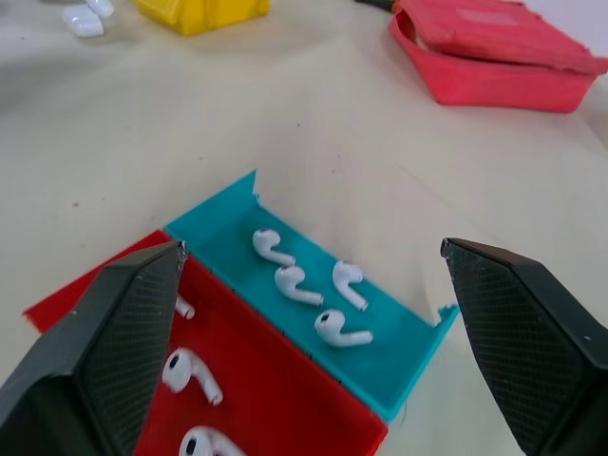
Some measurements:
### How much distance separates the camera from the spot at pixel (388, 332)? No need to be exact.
204 mm

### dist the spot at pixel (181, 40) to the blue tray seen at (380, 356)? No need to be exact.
409 mm

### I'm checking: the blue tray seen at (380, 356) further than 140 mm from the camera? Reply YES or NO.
YES

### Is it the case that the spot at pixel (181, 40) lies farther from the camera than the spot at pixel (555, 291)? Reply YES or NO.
YES

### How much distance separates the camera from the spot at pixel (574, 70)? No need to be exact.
414 mm

